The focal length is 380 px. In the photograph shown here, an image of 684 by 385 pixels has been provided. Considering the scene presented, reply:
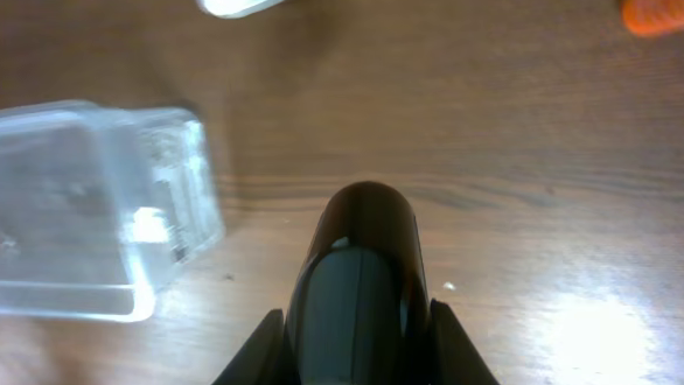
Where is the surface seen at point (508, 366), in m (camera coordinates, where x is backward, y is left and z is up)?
(-0.279, -0.122, -0.128)

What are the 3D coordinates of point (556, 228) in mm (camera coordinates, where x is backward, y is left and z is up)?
(-241, -136, -22)

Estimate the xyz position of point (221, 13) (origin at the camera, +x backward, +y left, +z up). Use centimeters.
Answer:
(-23.8, 7.7, 11.4)

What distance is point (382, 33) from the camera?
0.235 m

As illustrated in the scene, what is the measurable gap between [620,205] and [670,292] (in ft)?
0.211

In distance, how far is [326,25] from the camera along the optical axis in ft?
0.797

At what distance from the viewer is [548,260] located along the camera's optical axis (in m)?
0.248

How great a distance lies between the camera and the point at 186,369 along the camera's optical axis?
14.79 inches

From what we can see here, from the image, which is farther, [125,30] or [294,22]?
[125,30]

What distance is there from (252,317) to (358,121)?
0.197 meters

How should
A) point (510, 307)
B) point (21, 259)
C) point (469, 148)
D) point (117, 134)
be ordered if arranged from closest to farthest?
1. point (117, 134)
2. point (469, 148)
3. point (510, 307)
4. point (21, 259)

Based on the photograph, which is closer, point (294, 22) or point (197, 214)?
point (294, 22)

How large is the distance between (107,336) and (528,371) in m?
0.404

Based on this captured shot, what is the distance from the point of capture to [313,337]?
74 millimetres

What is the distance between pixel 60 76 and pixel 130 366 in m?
0.299

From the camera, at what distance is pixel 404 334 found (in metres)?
0.074

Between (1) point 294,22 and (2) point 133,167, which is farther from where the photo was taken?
(1) point 294,22

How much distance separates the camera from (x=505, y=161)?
23.8cm

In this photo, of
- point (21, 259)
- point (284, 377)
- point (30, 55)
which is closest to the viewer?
point (284, 377)

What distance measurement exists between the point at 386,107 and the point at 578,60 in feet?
0.363

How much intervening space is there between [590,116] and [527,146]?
3.6cm

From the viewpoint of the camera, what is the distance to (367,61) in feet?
0.796

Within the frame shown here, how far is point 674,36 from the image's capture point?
19.8 cm
